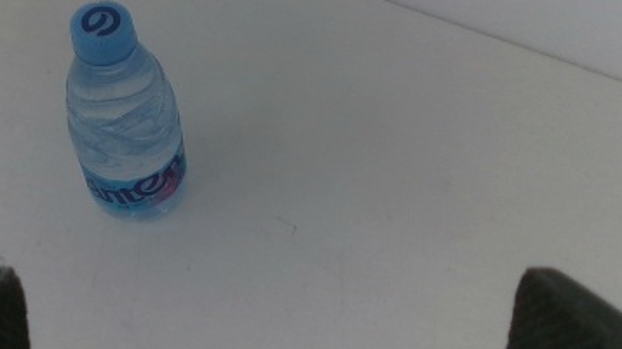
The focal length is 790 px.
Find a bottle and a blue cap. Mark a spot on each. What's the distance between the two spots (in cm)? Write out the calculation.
Bottle: pixel (122, 109), depth ≈ 42.5 cm
Blue cap: pixel (103, 32), depth ≈ 39.2 cm
Difference in the image plane ≈ 3.8 cm
Depth difference = 42.5 - 39.2 = 3.3 cm
Straight-line distance = √(difference in the image plane² + depth difference²) = √(3.8² + 3.3²) = 5.0 cm
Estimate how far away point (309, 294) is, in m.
0.48
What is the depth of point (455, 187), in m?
0.53
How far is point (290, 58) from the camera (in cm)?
58.5
